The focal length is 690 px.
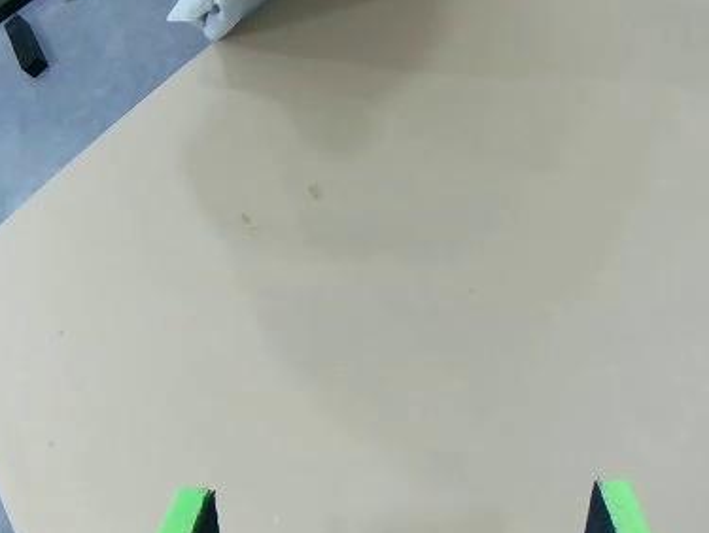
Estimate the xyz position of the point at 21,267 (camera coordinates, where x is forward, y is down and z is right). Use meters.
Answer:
(0.570, 0.000, -0.301)

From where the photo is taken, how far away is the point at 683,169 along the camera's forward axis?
1.410ft

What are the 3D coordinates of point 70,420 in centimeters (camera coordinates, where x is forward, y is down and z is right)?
(51.2, 12.6, -22.9)

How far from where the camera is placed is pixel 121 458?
0.490 metres

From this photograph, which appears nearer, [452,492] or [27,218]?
[452,492]

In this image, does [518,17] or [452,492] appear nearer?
[452,492]

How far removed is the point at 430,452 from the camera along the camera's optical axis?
1.409ft

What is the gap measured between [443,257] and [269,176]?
5.96 inches

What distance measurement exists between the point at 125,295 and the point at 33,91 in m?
1.663

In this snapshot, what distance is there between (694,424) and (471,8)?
34.5 cm

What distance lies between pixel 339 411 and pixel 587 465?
168mm

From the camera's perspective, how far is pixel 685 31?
454 millimetres

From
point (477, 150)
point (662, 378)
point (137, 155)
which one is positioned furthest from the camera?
point (137, 155)

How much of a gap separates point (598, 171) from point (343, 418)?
242 millimetres

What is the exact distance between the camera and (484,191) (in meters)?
0.466

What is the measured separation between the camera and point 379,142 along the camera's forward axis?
0.500 meters

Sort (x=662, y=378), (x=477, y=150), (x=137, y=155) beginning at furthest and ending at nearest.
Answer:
(x=137, y=155) → (x=477, y=150) → (x=662, y=378)

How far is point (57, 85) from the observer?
184.7cm

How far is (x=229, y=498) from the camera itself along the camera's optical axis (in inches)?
18.01

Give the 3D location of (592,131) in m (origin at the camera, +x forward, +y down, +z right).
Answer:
(0.455, -0.094, 0.168)

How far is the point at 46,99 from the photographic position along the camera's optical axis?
1848 mm

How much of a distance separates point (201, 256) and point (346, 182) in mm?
126

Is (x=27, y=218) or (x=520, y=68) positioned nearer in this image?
(x=520, y=68)
